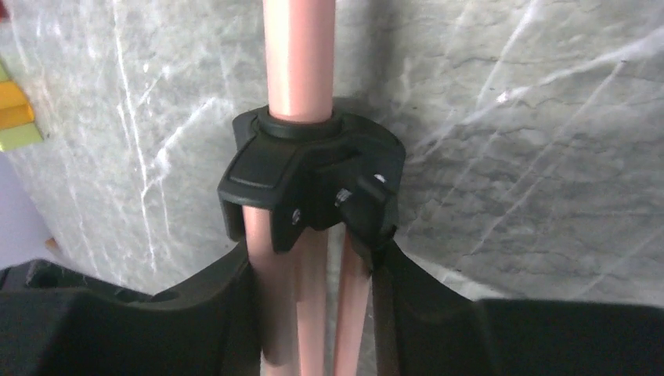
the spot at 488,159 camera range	11.1cm
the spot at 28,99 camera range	30.8cm
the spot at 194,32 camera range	15.6cm
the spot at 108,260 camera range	41.5cm
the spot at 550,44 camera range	8.9cm
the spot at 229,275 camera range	8.6cm
